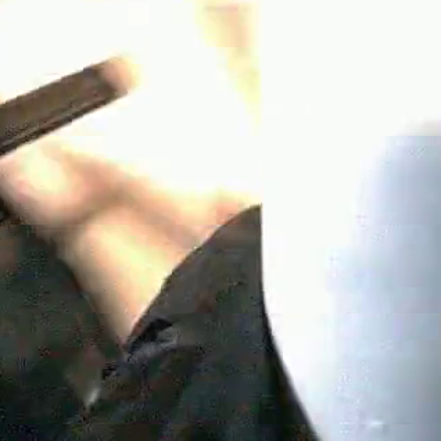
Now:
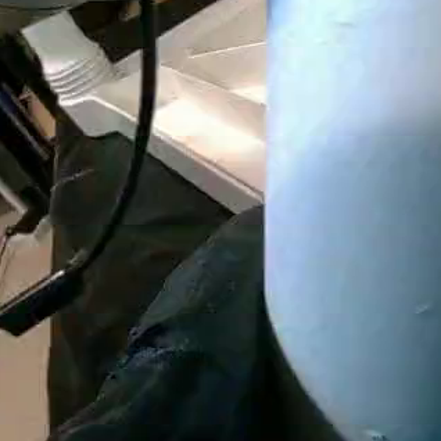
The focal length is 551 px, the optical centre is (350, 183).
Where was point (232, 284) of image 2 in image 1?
on the gripper
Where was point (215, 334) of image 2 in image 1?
on the gripper
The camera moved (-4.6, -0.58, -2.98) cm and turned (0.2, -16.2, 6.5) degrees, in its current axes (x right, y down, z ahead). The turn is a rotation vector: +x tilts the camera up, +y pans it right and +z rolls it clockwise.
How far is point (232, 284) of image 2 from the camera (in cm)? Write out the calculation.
Same point in image 1: it moves with the camera, so can't triangulate
Estimated depth ≈ 7.2 cm
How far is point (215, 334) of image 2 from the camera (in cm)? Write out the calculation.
Same point in image 1: it moves with the camera, so can't triangulate
Estimated depth ≈ 6.5 cm
